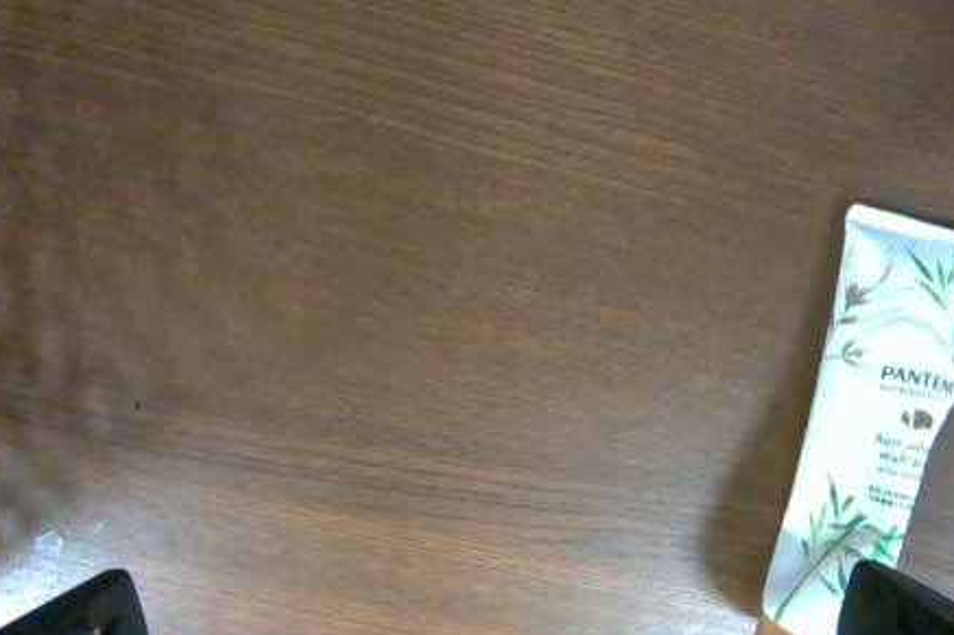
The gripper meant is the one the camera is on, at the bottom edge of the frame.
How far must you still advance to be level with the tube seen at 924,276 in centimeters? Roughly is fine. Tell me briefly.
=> Estimated 21 cm.
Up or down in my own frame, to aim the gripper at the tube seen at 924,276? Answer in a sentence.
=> Move the gripper down.
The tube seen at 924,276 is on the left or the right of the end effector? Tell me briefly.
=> Right, judging by the image.
